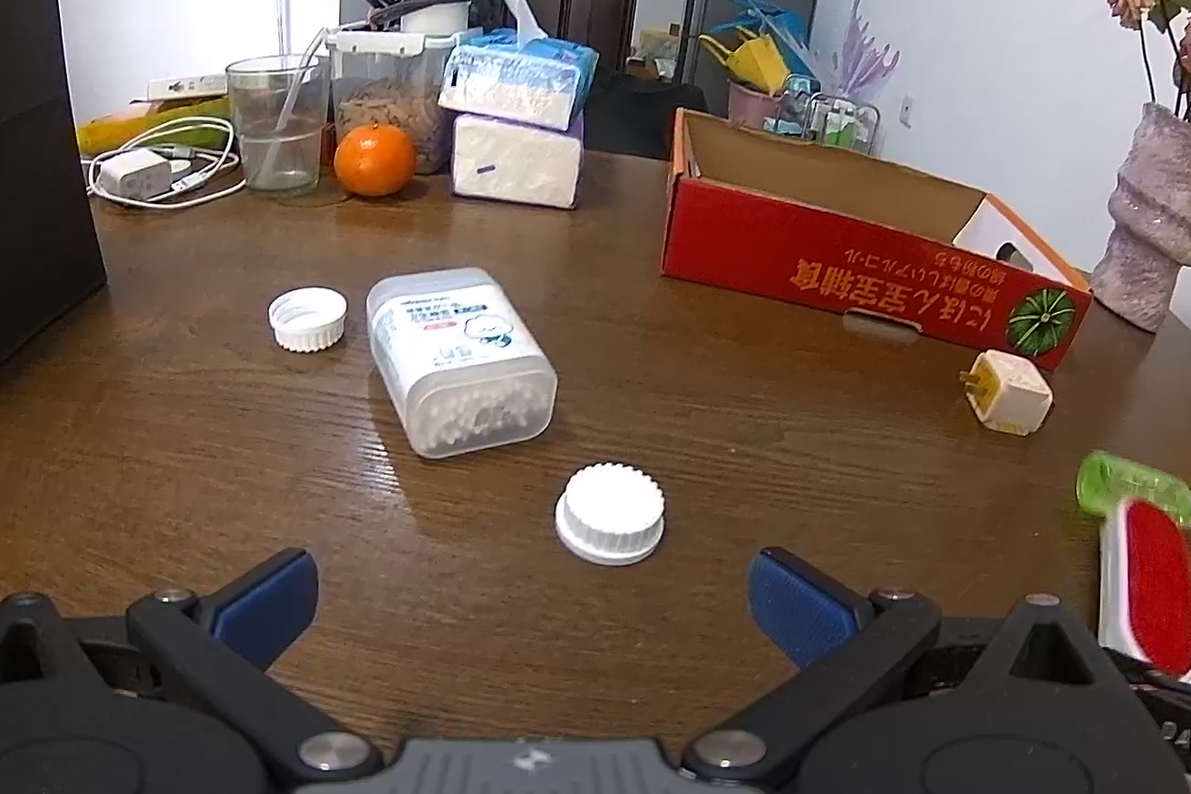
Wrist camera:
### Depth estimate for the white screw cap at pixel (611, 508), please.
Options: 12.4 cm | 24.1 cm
24.1 cm

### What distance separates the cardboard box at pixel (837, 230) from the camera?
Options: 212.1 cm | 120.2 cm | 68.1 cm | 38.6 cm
38.6 cm

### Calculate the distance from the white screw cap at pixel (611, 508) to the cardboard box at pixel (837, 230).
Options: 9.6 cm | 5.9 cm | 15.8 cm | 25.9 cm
25.9 cm

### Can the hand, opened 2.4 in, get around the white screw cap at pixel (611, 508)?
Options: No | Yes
Yes

